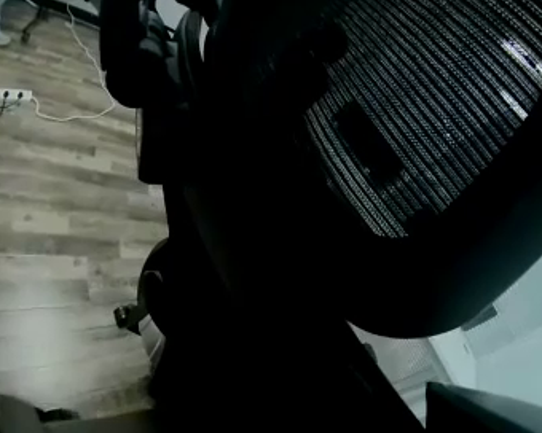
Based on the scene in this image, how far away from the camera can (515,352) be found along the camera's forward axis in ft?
2.245

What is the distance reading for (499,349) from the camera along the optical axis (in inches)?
32.72

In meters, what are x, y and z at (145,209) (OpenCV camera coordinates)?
(-0.680, -0.054, 1.354)

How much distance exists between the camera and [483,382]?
665 millimetres

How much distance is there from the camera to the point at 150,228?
1.292 m

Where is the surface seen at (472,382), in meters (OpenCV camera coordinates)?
(0.886, 0.763, 0.668)

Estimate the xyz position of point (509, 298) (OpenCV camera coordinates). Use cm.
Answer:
(134.5, 43.1, 87.6)

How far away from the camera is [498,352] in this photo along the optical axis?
0.809 m

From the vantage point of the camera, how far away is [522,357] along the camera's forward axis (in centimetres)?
60.8

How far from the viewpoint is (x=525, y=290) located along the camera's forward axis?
81.6cm

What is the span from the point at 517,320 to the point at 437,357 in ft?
2.521

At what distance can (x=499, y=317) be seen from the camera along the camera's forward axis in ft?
2.919

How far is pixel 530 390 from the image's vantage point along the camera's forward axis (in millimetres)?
391
